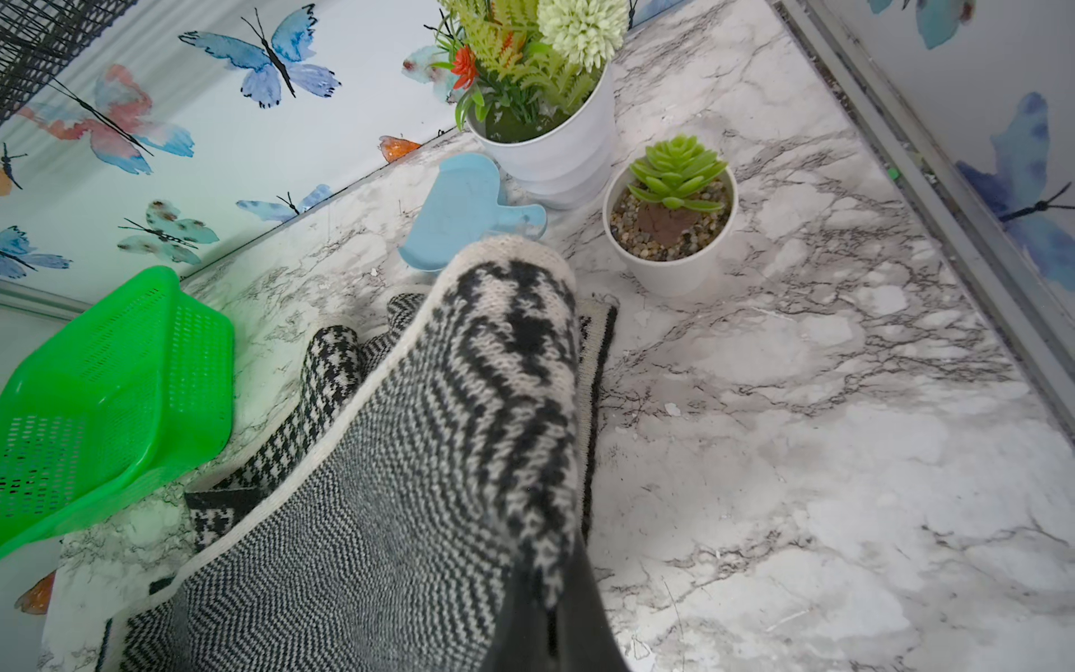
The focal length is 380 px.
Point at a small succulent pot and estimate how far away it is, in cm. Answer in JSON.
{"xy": [669, 260], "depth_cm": 26.7}
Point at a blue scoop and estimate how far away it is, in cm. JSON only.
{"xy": [464, 213], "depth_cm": 44.6}
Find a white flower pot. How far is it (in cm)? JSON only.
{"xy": [561, 164], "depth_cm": 31.9}
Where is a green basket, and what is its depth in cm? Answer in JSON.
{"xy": [117, 400], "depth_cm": 59.2}
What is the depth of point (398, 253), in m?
0.457
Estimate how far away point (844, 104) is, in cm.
35.0
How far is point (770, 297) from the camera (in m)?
0.307
